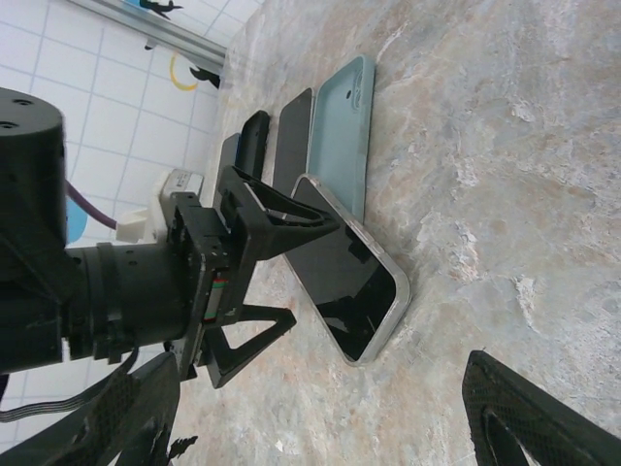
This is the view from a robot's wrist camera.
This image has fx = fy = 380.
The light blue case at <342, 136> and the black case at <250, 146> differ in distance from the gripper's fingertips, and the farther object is the black case.
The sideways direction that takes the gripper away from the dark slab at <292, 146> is right.
